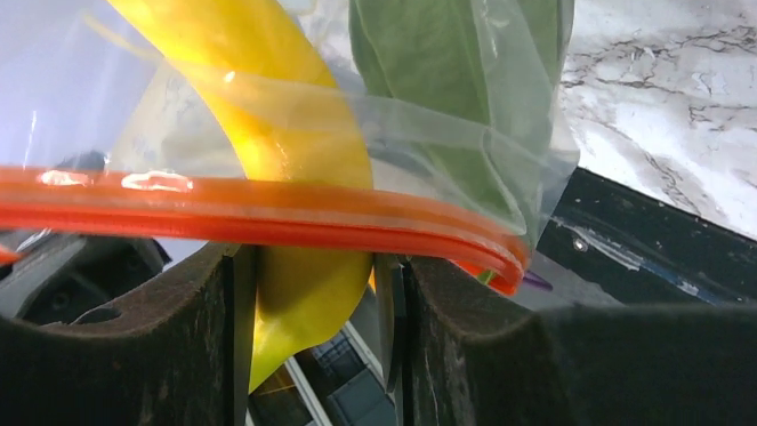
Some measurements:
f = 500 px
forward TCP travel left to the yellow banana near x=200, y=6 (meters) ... 0.013
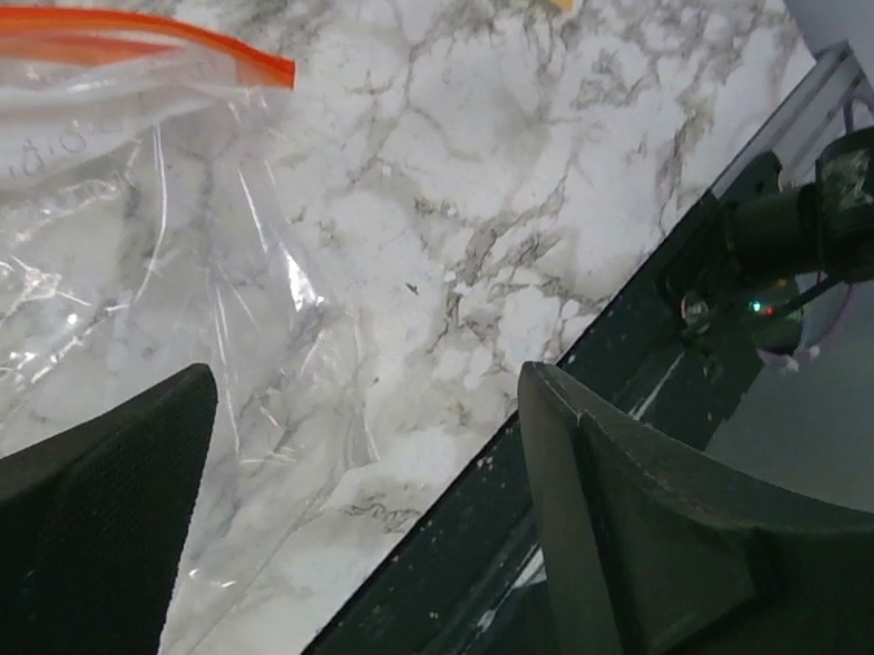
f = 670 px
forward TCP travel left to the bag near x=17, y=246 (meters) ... 0.104
